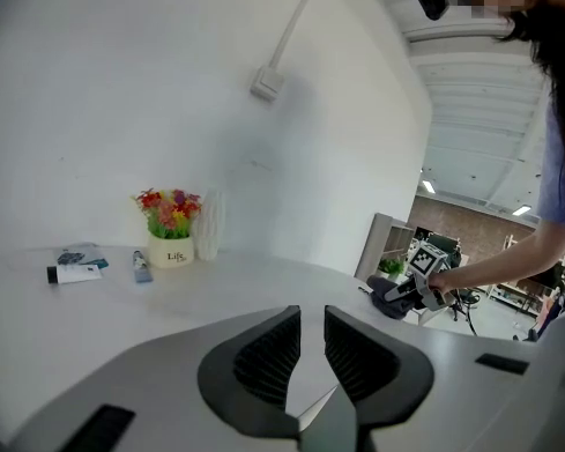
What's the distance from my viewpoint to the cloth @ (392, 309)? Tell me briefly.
Along the camera's viewing axis, the cloth @ (392, 309) is 40.9 cm out.
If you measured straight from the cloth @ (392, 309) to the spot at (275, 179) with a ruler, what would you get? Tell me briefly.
The straight-line distance between the cloth @ (392, 309) and the spot at (275, 179) is 58.1 cm.
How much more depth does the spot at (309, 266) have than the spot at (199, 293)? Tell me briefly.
The front-to-back separation from the spot at (199, 293) back to the spot at (309, 266) is 30.1 cm.
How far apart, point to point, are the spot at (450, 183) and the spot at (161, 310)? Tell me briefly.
The spot at (161, 310) lies at a distance from the spot at (450, 183) of about 568.2 cm.
